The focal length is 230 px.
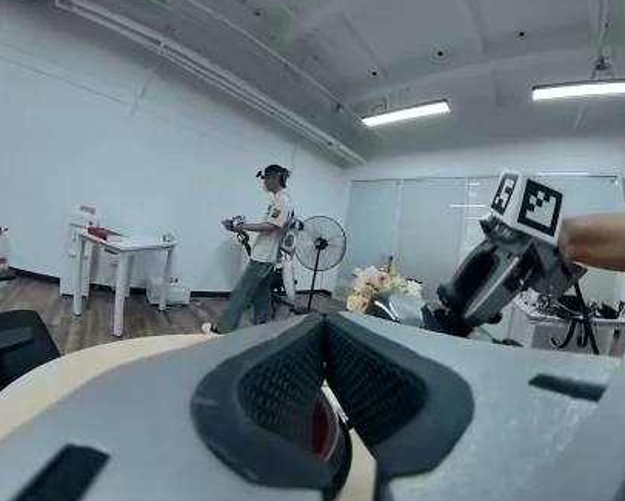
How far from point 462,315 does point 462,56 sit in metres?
3.571

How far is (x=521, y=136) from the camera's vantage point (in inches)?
97.44

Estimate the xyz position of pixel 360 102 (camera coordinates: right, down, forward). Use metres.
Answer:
(0.869, -2.589, 3.505)

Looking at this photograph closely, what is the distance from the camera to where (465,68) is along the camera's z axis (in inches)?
79.68

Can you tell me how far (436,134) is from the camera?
3394 mm

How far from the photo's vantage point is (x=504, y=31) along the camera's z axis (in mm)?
1460

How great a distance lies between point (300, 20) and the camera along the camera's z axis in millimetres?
2028

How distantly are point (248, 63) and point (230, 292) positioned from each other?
3.379m

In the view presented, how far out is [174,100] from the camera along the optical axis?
2.311 m

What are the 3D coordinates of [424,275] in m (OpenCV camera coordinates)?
(1.770, 0.443, 3.559)

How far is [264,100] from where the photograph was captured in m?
2.605

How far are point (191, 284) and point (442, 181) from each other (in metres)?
4.067

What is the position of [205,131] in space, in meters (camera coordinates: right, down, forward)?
(-1.470, -1.539, 2.691)

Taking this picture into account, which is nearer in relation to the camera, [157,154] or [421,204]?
[157,154]

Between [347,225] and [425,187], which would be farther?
[347,225]

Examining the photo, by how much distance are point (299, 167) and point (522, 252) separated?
4.012m

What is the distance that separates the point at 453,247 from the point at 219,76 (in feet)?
13.325

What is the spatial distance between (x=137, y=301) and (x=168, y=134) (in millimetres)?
2023

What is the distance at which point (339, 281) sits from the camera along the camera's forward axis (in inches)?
183.01

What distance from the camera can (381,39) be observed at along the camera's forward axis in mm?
2215

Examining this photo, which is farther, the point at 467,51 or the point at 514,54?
the point at 467,51

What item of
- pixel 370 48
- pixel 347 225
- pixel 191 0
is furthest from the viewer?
pixel 347 225

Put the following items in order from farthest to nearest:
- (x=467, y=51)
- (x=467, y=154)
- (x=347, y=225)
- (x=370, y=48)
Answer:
(x=347, y=225)
(x=467, y=154)
(x=370, y=48)
(x=467, y=51)
